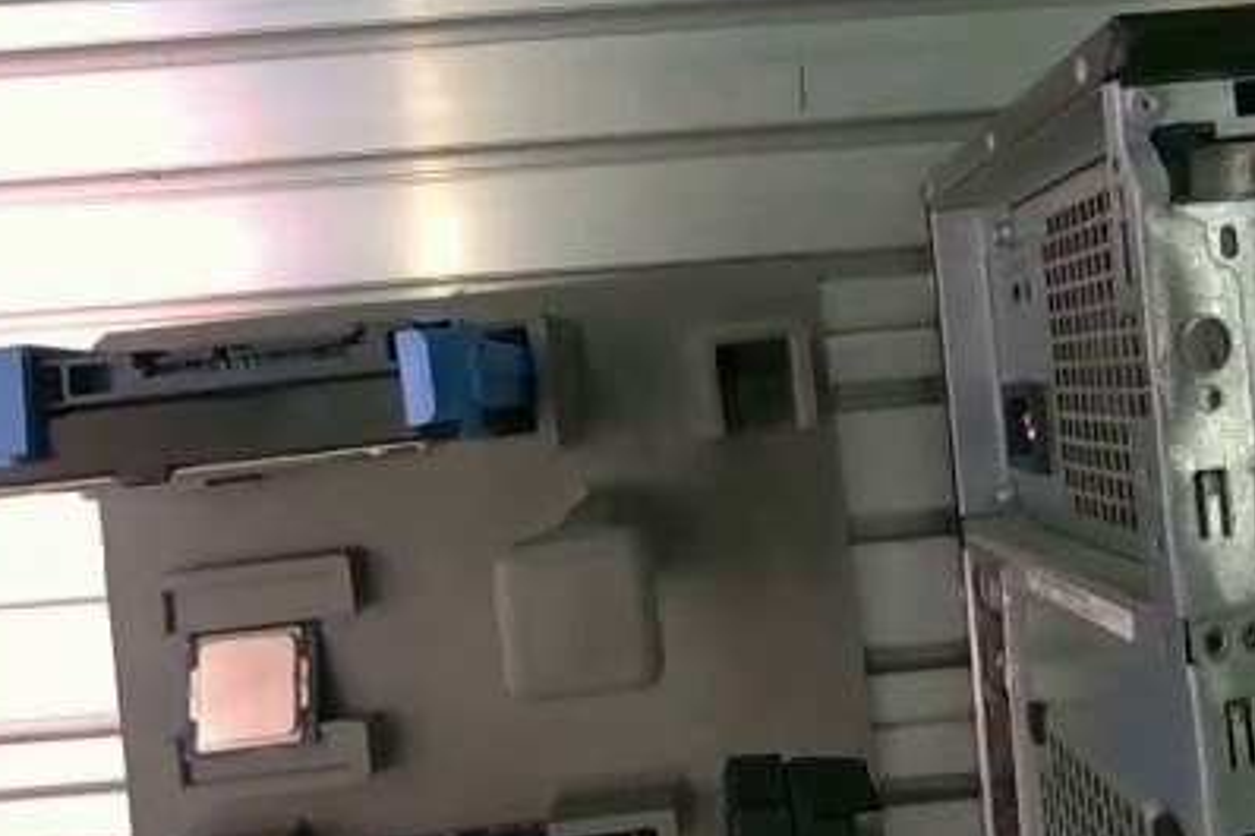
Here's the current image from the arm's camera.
1. Do you know how wide the processor chip at (250, 673) is?
Options: 70 mm | 35 mm
35 mm
2. Estimate how far from the lens the processor chip at (250, 673) is.
Options: 170 mm | 356 mm
356 mm
